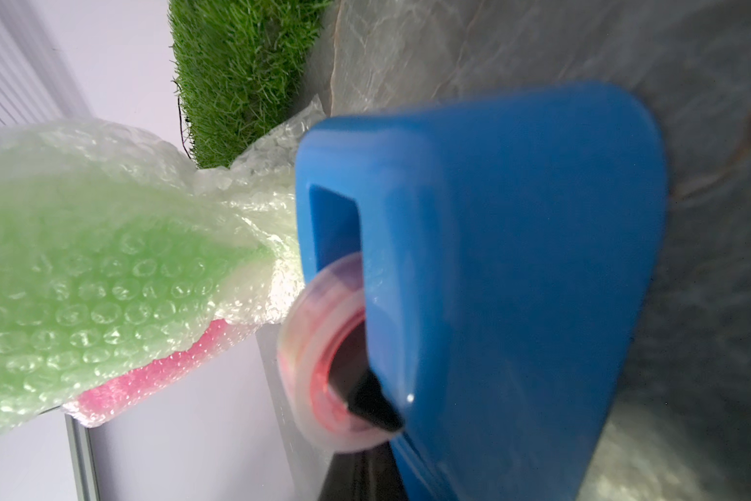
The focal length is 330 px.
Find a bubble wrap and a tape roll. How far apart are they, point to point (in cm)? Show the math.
Bubble wrap: at (71, 256), depth ≈ 12.6 cm
Tape roll: at (329, 309), depth ≈ 6.2 cm
Gap in the image plane ≈ 10.5 cm
Depth gap = 12.6 − 6.2 = 6.4 cm
Distance = √(gap in the image plane² + depth gap²) = √(10.5² + 6.4²) = 12.3 cm
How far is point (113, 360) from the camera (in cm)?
14.5
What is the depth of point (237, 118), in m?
0.202
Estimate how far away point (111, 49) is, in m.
0.346
